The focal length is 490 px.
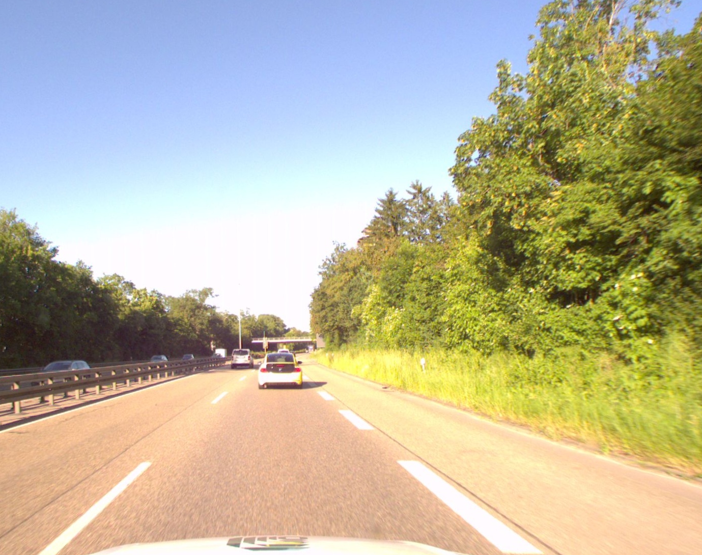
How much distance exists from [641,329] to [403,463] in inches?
321

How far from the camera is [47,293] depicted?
38.6 m

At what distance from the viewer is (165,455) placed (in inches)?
260

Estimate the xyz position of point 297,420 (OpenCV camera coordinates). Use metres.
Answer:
(-1.20, 3.05, 10.33)

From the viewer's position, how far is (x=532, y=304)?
16.8m

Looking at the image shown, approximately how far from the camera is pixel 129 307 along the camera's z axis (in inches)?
2653

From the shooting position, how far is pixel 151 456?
6.57 meters

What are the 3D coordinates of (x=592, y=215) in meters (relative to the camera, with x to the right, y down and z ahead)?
(5.47, -1.31, 13.22)

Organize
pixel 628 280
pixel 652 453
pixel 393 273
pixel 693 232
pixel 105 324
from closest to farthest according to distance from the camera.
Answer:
1. pixel 652 453
2. pixel 693 232
3. pixel 628 280
4. pixel 393 273
5. pixel 105 324

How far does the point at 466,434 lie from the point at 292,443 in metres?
3.19

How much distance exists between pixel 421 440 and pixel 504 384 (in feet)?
16.4

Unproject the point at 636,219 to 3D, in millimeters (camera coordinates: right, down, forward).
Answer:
(5911, -1098, 12208)

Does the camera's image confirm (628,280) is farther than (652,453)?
Yes

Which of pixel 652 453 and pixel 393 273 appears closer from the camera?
pixel 652 453

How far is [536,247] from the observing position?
1503 centimetres

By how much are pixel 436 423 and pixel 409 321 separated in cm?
1927

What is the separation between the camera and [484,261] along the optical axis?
63.5 feet

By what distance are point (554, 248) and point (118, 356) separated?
65.5 m

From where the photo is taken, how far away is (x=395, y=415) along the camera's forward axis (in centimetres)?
1150

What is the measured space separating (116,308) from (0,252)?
27.3m

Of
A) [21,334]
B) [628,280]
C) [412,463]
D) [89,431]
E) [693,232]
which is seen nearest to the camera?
[412,463]

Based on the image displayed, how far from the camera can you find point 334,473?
596cm

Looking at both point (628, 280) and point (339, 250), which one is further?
point (339, 250)
